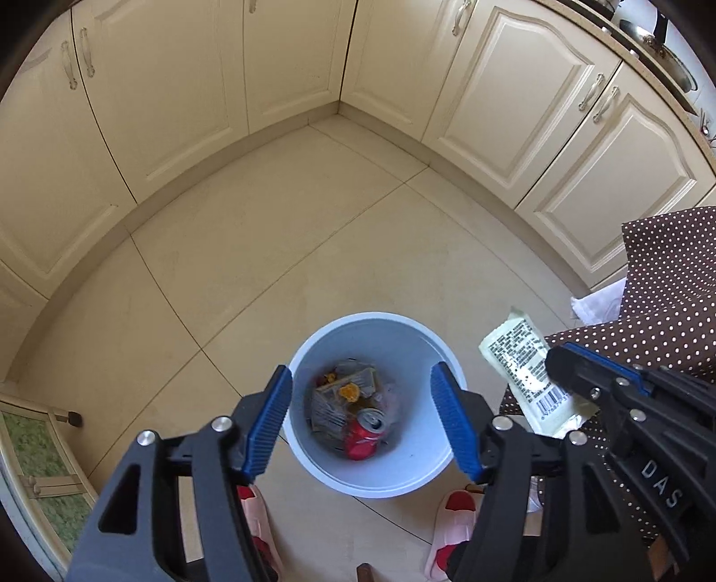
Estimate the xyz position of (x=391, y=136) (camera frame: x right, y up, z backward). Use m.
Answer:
(0.118, 0.614, -0.901)

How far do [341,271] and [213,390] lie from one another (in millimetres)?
414

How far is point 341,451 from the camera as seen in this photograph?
484 mm

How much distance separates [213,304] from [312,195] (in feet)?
1.353

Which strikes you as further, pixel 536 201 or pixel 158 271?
pixel 536 201

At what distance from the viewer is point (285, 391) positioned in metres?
0.102

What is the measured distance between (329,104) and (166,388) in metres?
1.102

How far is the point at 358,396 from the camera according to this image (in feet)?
1.595

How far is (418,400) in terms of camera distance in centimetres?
46.2

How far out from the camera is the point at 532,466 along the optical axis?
5.7cm

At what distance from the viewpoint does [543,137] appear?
538 mm

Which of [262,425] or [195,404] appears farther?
[195,404]

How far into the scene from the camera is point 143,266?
0.584 metres

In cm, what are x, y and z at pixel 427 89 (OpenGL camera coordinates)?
(21.1, 66.6, -66.6)

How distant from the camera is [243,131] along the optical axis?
698 mm

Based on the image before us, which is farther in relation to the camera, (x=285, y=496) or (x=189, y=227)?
(x=189, y=227)

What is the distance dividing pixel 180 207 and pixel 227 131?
0.272 meters

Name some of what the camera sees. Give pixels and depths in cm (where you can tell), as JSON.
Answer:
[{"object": "pale blue bin", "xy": [405, 468], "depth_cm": 33.9}, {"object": "green mat", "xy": [40, 452]}, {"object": "orange peel", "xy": [349, 392], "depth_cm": 47.7}, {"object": "red can", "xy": [365, 432], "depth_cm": 46.5}]
